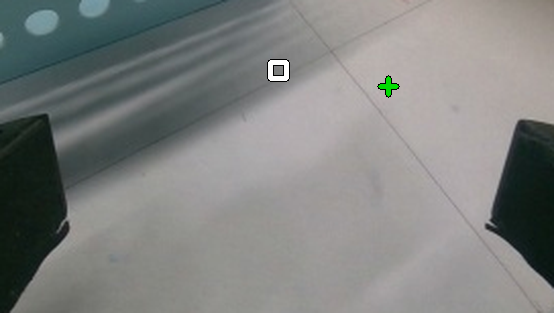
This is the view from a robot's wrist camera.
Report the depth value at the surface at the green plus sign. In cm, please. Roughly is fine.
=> 16 cm
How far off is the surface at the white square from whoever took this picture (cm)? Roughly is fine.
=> 15 cm
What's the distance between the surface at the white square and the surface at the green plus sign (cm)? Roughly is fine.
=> 4 cm
